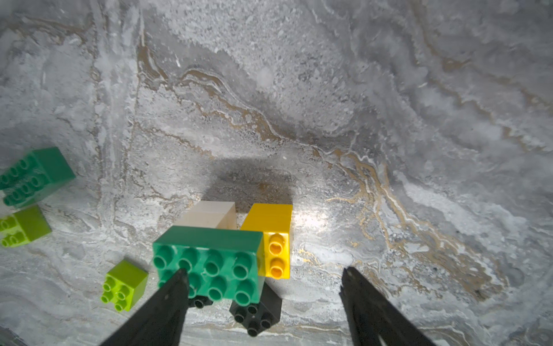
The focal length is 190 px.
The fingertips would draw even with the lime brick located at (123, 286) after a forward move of 55 mm.
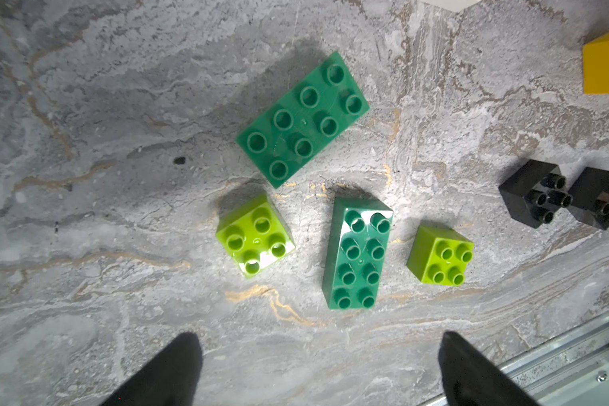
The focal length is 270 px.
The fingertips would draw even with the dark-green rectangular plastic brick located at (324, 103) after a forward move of 72 mm.
